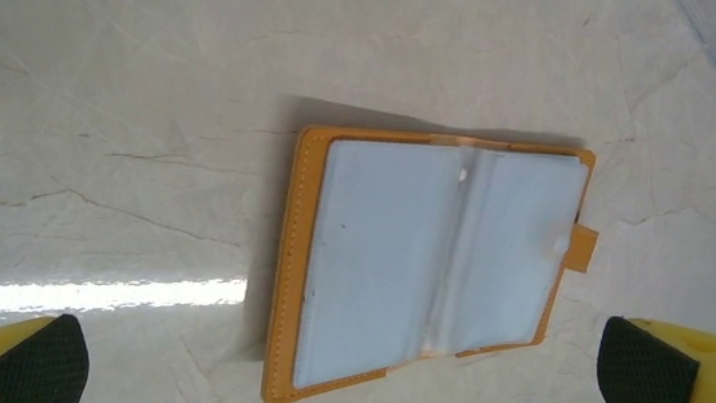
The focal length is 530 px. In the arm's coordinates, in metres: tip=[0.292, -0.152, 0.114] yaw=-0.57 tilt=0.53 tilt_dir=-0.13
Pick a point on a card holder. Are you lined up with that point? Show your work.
Card holder: at (412, 259)
Going straight down, the gripper lands at: (203, 194)
Error right in the picture ≈ 0.079 m
Error up in the picture ≈ -0.037 m
Picture right, in the arm's axes = (cos(yaw), sin(yaw)) = (cos(-0.57), sin(-0.57)) = (0.842, -0.540)
Picture up, in the arm's axes = (-sin(yaw), cos(yaw)) = (0.540, 0.842)
Move = error right × picture right + error up × picture up = 0.079 × (0.842, -0.540) + (-0.037) × (0.540, 0.842) = (0.047, -0.074) m
New position = tip + move = (0.292, -0.152) + (0.047, -0.074) = (0.339, -0.226) m
Distance to move = √(0.047² + (-0.074)²) = 0.088 m
Lined up (within 0.02 m)? 0.088 ≥ 0.02, so no
